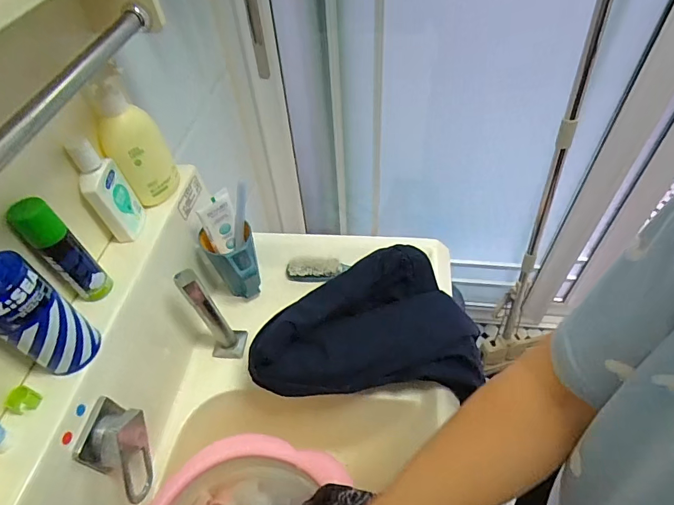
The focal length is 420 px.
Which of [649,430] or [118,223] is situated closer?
[649,430]

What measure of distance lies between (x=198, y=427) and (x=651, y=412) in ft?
1.650

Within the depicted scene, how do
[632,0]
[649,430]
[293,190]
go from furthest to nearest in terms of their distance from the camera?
[293,190] → [632,0] → [649,430]

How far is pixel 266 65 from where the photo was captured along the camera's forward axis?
2.930 feet

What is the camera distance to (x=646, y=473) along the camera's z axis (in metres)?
0.227

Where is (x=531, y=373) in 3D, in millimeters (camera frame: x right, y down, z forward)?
(142, 88, 309)

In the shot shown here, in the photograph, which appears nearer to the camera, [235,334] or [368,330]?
[368,330]

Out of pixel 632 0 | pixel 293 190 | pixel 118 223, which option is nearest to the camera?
pixel 118 223

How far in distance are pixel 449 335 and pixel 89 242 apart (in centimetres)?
46.9

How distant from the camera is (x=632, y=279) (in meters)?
0.245

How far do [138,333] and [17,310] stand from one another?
0.238 meters

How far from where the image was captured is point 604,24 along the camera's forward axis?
742mm

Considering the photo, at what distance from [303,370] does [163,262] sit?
0.255m

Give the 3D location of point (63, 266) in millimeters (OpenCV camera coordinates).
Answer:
(-275, 15, 425)

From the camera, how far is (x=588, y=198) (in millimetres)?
1127

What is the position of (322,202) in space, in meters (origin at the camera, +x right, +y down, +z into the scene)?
(-0.043, -0.148, 1.259)

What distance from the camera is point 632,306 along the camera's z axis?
0.801 ft

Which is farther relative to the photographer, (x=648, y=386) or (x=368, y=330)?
(x=368, y=330)

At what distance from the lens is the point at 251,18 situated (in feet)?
2.707

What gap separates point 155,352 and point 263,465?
0.692 ft

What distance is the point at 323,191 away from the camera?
1.232 metres

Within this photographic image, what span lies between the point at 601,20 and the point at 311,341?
0.744 metres

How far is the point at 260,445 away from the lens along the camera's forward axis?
521mm
